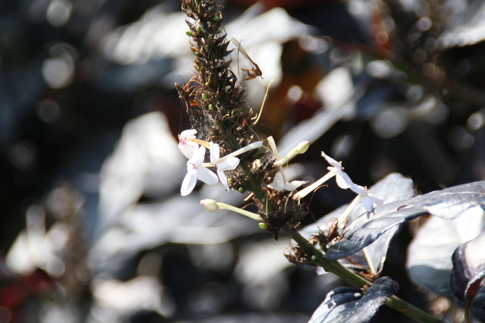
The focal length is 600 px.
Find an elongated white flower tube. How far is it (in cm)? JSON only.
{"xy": [224, 206], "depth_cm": 22.8}
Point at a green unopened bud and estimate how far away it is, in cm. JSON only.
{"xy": [293, 153], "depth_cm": 22.9}
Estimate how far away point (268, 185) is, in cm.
22.8
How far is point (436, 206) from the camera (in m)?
0.202
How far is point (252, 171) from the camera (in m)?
0.221
